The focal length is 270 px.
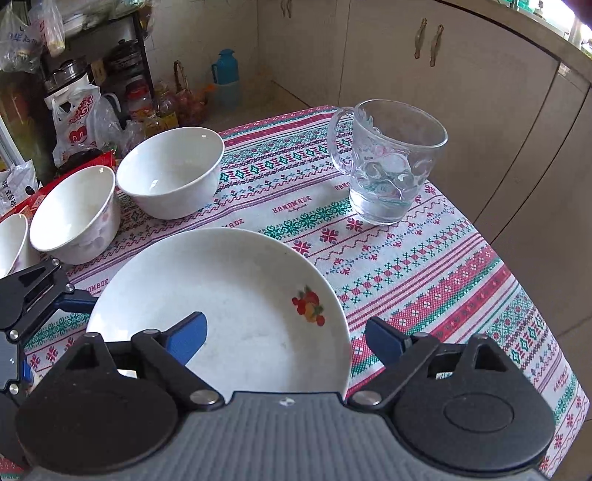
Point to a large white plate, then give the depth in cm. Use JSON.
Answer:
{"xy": [222, 315], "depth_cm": 18.7}

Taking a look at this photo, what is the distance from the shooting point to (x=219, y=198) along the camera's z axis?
271 millimetres

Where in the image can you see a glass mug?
(392,167)

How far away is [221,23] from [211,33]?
0.288 ft

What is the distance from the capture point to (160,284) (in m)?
0.186

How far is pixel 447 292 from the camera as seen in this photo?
0.211m

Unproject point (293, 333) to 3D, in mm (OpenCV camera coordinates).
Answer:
(5, 55, 187)

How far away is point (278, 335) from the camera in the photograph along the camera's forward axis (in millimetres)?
188

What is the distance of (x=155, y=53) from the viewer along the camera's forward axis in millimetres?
1124

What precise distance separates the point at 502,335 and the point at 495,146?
611 mm

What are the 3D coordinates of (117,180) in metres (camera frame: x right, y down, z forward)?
(-0.156, -0.069, 0.215)

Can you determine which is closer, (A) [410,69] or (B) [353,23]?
(A) [410,69]

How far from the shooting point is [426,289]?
214mm

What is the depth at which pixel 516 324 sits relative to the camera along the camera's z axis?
0.612 ft

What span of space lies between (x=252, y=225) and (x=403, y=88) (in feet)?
2.651

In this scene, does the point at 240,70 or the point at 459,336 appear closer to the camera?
the point at 459,336

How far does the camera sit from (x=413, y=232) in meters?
0.248

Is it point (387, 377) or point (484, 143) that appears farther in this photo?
point (484, 143)

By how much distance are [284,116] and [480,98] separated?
1.846 feet
